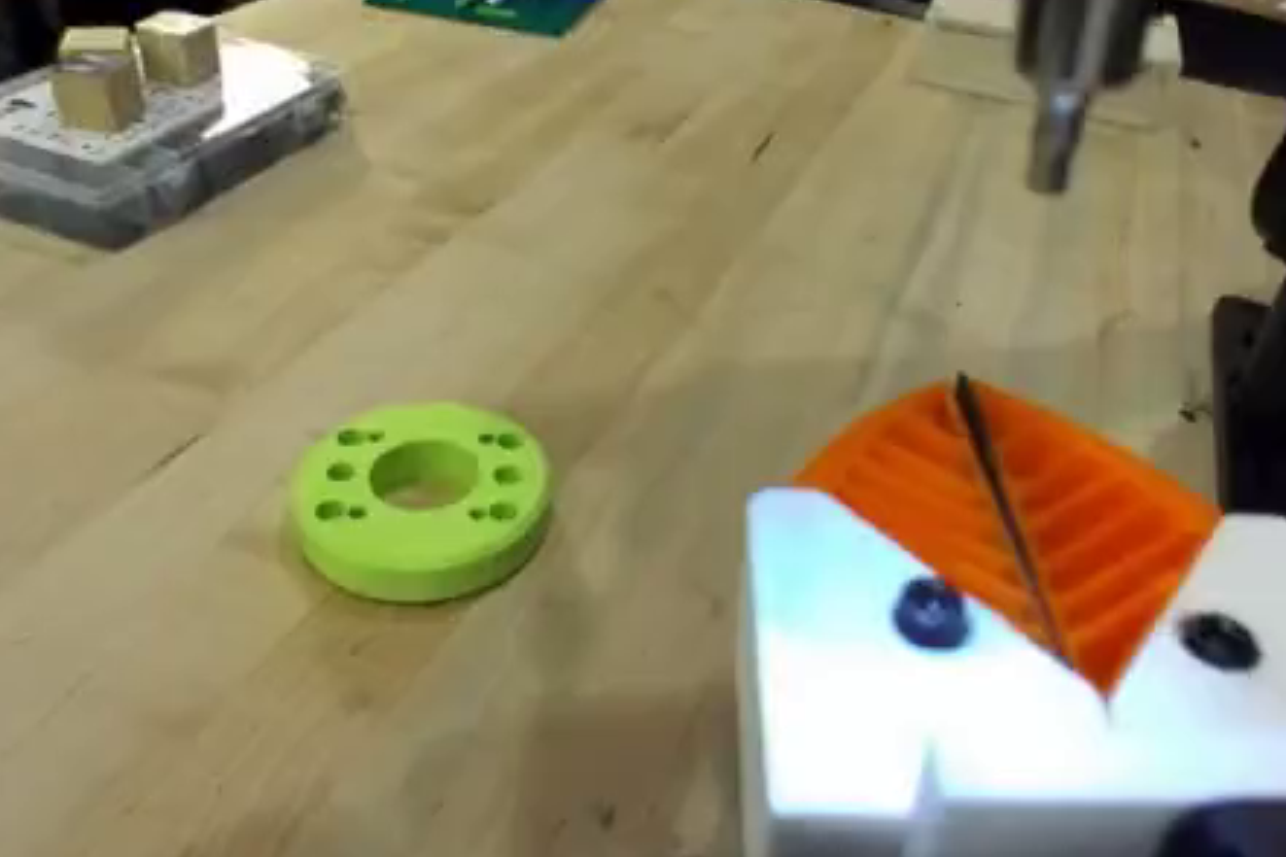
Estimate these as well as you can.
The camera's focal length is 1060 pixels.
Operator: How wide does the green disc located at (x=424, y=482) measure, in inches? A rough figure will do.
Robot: 3 inches
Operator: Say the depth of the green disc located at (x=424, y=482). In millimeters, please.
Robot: 395 millimeters
